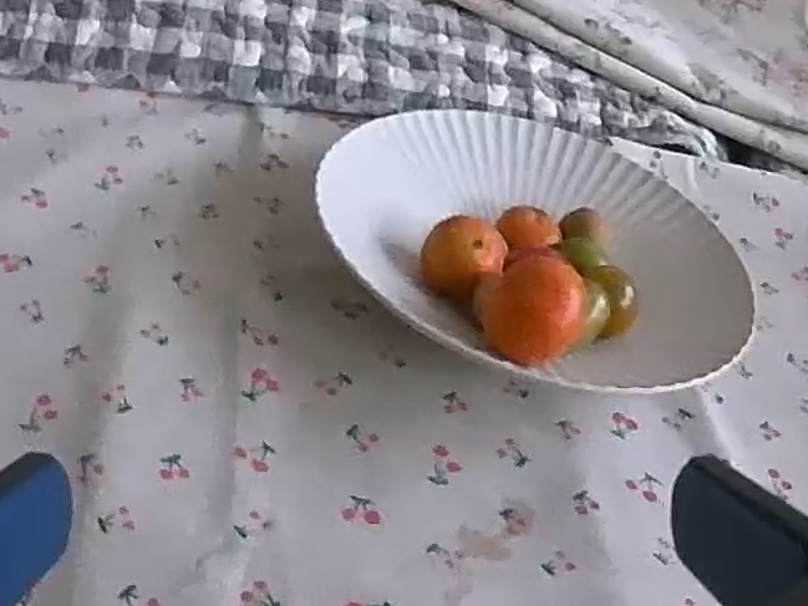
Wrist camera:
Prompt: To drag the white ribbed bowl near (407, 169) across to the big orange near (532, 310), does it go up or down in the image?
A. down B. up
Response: A.

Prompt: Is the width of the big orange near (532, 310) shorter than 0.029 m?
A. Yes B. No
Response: B.

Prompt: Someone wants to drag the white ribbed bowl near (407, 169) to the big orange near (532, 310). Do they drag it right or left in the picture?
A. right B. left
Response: A.

